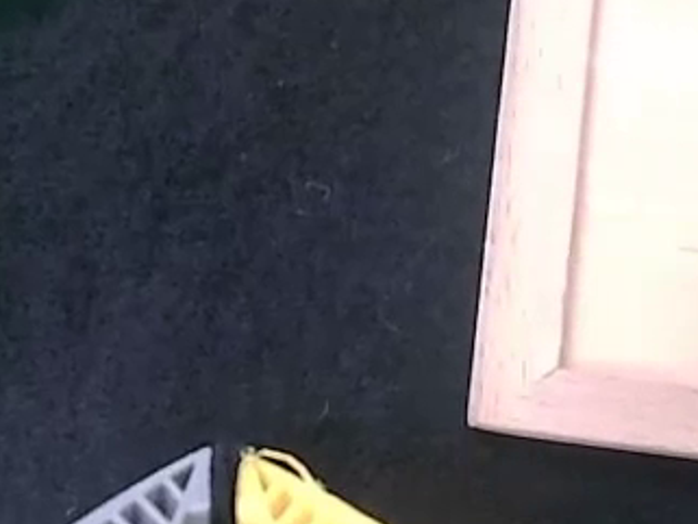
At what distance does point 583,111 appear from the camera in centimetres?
14.8

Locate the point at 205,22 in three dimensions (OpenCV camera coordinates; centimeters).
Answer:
(-2.1, -3.5, 14.8)

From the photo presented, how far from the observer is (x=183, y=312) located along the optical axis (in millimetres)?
140

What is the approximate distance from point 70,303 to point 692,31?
98mm

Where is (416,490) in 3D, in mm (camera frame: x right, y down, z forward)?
(9, 32, 137)

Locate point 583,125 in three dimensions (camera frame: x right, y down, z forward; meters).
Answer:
(0.034, -0.020, 0.147)

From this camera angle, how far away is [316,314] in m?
0.141

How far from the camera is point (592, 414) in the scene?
0.138 meters

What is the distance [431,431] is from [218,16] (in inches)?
2.69

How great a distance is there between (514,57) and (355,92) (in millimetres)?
23

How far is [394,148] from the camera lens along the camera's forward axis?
146 mm

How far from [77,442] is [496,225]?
6.7cm

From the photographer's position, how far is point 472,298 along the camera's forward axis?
14.3 cm

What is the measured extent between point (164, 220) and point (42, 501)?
4.3cm

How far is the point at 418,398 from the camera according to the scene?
0.139 metres

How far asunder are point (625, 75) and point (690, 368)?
0.141 feet

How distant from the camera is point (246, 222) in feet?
0.468

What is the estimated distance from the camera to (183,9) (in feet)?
0.486
